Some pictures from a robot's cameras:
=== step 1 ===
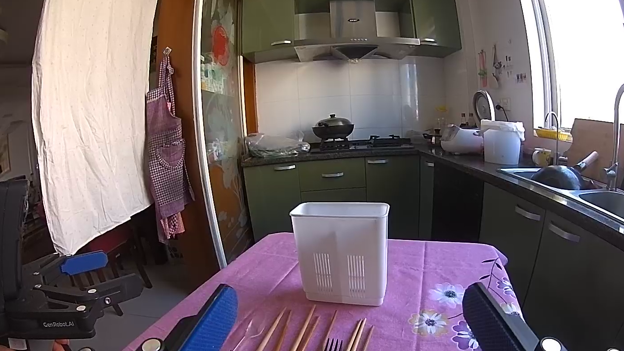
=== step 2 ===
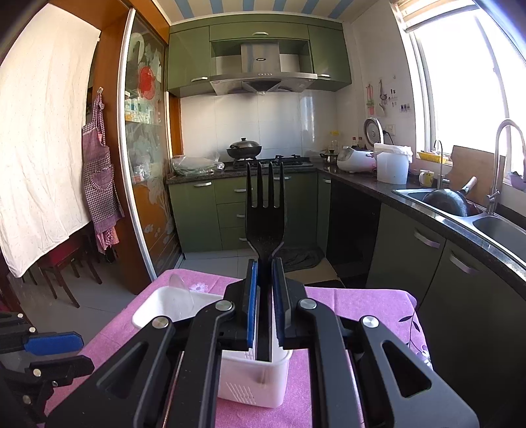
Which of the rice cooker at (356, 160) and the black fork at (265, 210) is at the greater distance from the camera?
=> The rice cooker is further.
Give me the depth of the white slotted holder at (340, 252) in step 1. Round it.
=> It's 40 cm away.
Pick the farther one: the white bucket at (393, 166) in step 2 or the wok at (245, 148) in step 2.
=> The wok, I'd say.
